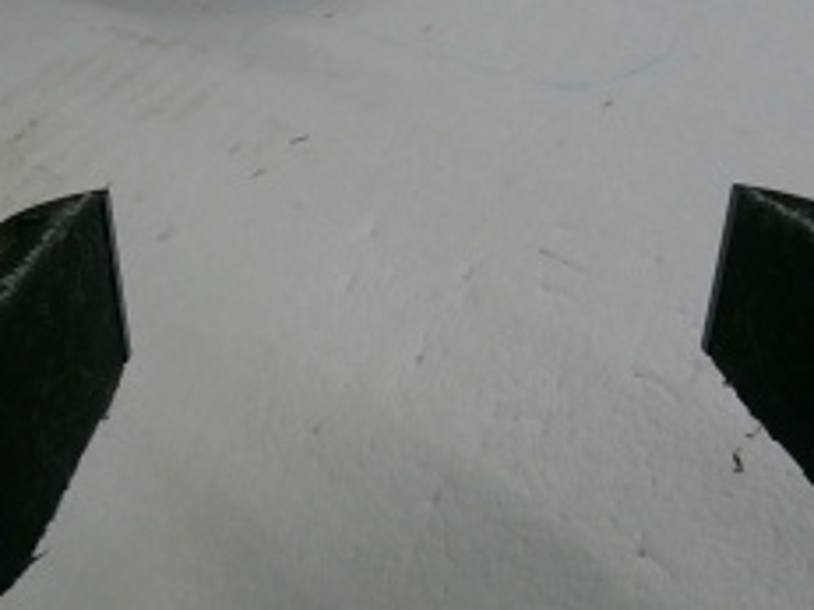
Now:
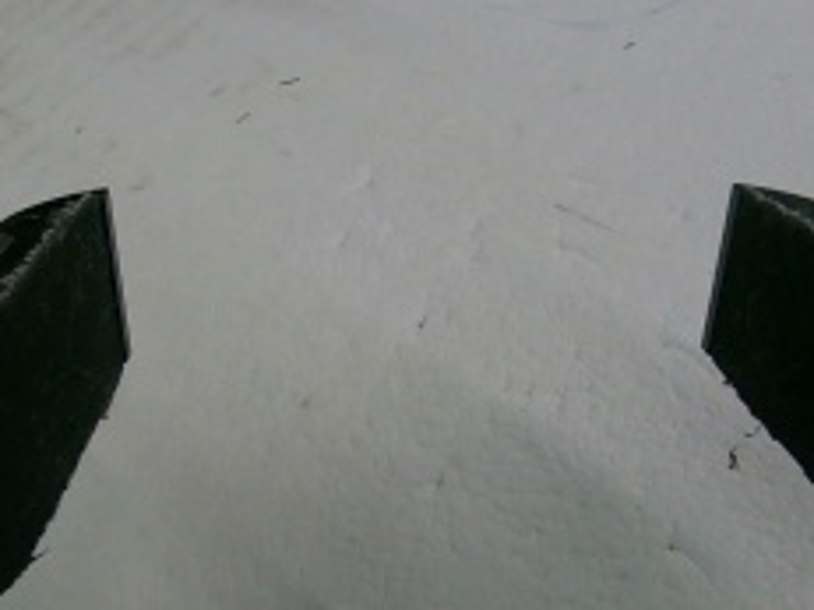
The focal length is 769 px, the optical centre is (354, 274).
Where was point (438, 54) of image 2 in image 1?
[435, 113]
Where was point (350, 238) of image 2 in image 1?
[356, 281]
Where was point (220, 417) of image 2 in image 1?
[240, 442]
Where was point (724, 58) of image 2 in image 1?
[694, 115]
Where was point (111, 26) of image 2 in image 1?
[136, 89]
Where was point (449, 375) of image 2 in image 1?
[444, 403]
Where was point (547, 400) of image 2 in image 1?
[532, 424]
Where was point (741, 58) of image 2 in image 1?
[710, 115]
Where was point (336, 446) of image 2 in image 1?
[344, 466]
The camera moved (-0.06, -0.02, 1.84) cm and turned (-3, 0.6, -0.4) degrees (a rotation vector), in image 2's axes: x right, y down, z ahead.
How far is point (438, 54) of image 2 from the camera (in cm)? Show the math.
In image 1: (435, 113)
Lens distortion: small
Corrected for the turn = (435, 113) rotated by (3, -0.6, 0.4) degrees = (429, 71)
Disparity in y = 71 − 54 = 17 px
Pixels from centre = 71 − 274 = -203 px
Depth = (focal length × move down − pixels from centre × move ahead) / disparity = (769 × (-0.02) − (-203) × 1.84) / 17 = (-15.38 − (-373.52)) / 17 = 358.14 / 17 = 21.1 cm
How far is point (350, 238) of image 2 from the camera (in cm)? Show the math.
In image 1: (356, 281)
Lens distortion: small
Corrected for the turn = (356, 281) rotated by (3, -0.6, 0.4) degrees = (348, 241)
Disparity in y = 241 − 238 = 3 px, too small to triangulate
Estimated depth ≈ 16.8 cm
